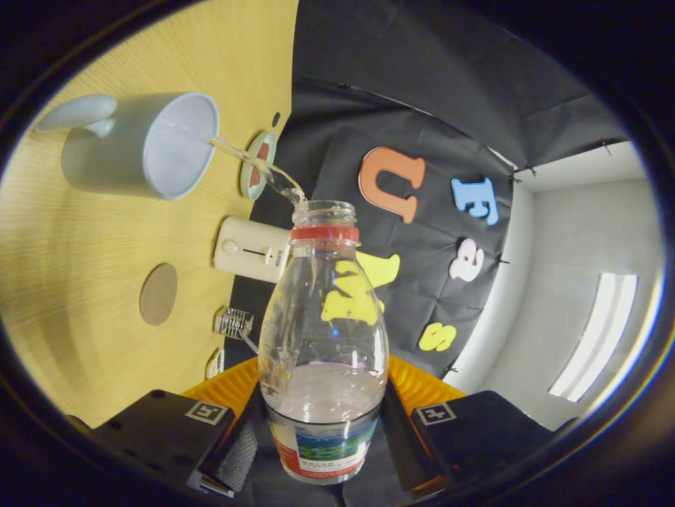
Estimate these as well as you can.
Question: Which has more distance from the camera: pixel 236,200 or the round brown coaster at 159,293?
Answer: pixel 236,200

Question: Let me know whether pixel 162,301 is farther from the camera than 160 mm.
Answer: Yep

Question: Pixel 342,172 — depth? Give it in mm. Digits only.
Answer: 825

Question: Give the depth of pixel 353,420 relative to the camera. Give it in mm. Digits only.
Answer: 76

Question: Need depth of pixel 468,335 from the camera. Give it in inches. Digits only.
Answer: 49.5

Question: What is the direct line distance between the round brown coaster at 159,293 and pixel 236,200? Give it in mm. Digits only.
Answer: 352

